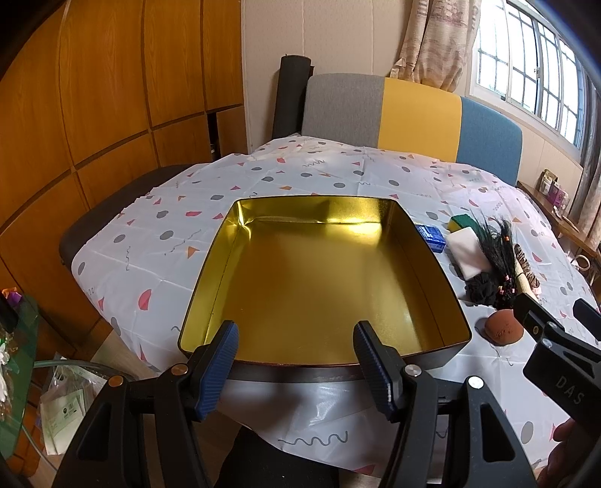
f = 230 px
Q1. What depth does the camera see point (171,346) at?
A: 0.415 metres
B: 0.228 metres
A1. B

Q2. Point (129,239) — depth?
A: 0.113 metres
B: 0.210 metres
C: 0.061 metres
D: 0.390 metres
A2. D

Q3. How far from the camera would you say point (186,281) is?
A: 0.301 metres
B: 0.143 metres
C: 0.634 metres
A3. A

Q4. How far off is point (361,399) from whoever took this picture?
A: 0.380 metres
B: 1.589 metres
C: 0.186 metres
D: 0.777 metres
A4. C

